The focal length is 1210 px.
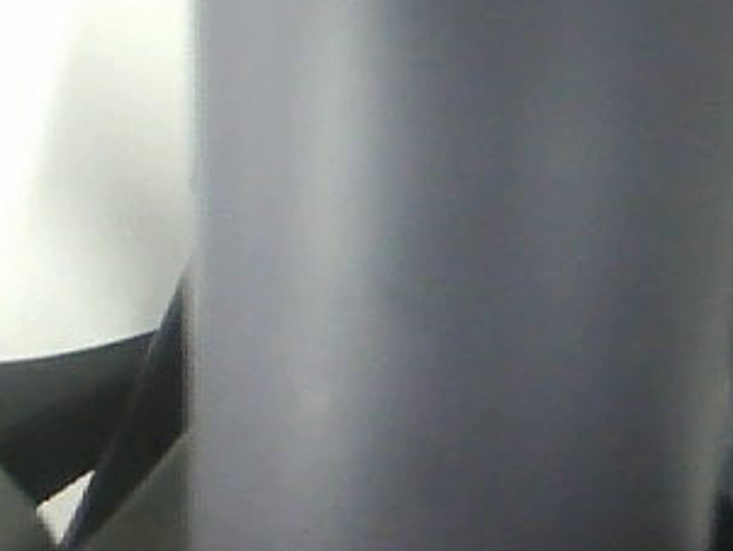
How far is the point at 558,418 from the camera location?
66 millimetres

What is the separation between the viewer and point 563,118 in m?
0.060

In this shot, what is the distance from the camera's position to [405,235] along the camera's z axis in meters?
0.064

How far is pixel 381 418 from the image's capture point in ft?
0.224

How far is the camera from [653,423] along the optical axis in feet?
0.220

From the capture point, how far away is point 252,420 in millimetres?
72

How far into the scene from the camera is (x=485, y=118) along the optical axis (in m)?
0.061
